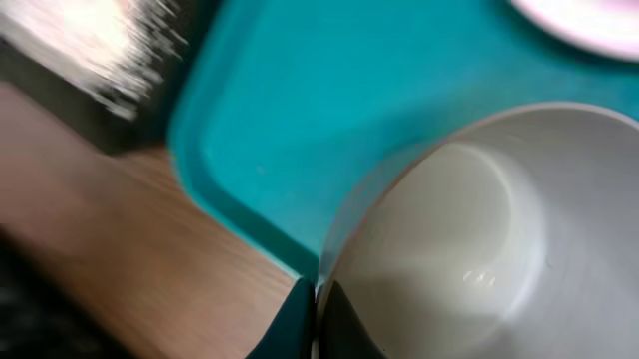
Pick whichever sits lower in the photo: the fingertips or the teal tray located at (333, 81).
the fingertips
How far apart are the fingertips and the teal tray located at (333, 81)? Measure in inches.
~5.4 in
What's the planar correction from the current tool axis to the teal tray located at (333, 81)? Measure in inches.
right: 0.4 in, then up: 1.7 in
